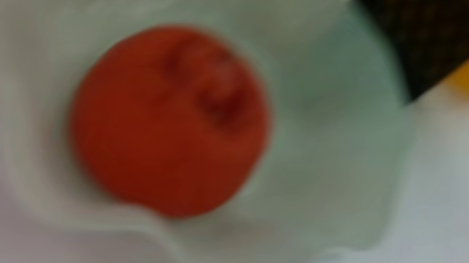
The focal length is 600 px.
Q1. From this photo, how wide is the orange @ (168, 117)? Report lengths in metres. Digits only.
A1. 0.082

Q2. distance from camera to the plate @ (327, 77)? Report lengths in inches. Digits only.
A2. 13.7

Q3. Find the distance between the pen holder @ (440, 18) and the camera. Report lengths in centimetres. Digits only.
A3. 35.5

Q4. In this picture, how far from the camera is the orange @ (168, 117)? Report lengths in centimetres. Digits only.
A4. 24.6

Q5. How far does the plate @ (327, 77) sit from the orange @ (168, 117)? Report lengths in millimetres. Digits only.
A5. 124

